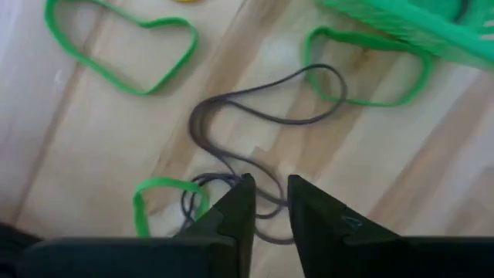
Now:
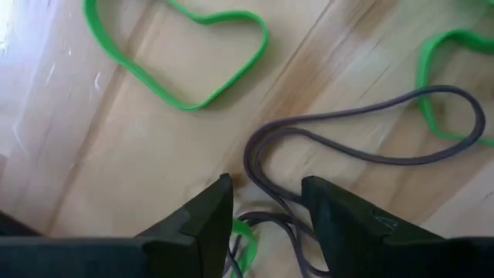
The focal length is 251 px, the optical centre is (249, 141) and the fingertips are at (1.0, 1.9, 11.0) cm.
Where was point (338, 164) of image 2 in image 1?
[261, 127]
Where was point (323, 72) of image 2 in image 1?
[241, 59]
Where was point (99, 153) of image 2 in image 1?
[64, 137]
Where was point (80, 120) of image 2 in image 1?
[43, 113]
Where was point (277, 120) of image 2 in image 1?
[212, 97]
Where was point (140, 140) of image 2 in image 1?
[101, 123]
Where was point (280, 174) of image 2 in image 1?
[220, 139]
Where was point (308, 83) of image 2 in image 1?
[231, 68]
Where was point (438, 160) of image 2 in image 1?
[327, 117]
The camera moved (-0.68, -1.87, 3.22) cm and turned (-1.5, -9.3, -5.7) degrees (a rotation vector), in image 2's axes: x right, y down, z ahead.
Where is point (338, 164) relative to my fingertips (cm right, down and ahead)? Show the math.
Same point in image 1: (261, 127)
Lens distortion: small
Without the rotation = (261, 127) rotated by (1.5, 9.3, 5.7) degrees = (304, 123)
Parallax in y = 123 − 164 = -41 px
Pixels from centre = 123 − 141 = -18 px
Depth = (focal length × move down − pixels from centre × move ahead) / parallax = (251 × (-1.87) − (-18) × 3.22) / (-41) = (-469.37 − (-57.96)) / (-41) = -411.41 / (-41) = 10.0 cm
Right of the camera = (x − centre x) × depth / focal length = (338 − 249) × 10.0 / 251 = 3.5 cm
Down from the camera = (y − centre y) × depth / focal length = (164 − 141) × 10.0 / 251 = 0.9 cm
Offset = (right, down, depth) − fingertips = (3.5, 0.9, 10.0) − (1.0, 1.9, 11.0) = (2.5, -1.0, -1.0) cm
Between the fingers? maybe
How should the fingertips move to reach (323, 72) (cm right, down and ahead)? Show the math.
Same point in image 1: (241, 59)
Lens distortion: small
Without the rotation = (241, 59) rotated by (1.5, 9.3, 5.7) degrees = (291, 52)
Parallax in x = 291 − 323 = -32 px
Pixels from centre = 291 − 249 = 42 px
Depth = (focal length × move right − pixels from centre × move ahead) / parallax = (251 × (-0.68) − 42 × 3.22) / (-32) = (-170.68 − 135.24) / (-32) = -305.92 / (-32) = 9.6 cm
Right of the camera = (x − centre x) × depth / focal length = (323 − 249) × 9.6 / 251 = 2.8 cm
Down from the camera = (y − centre y) × depth / focal length = (72 − 141) × 9.6 / 251 = -2.6 cm
Offset = (right, down, depth) − fingertips = (2.8, -2.6, 9.6) − (1.0, 1.9, 11.0) = (1.8, -4.5, -1.4) cm
Between the fingers? no
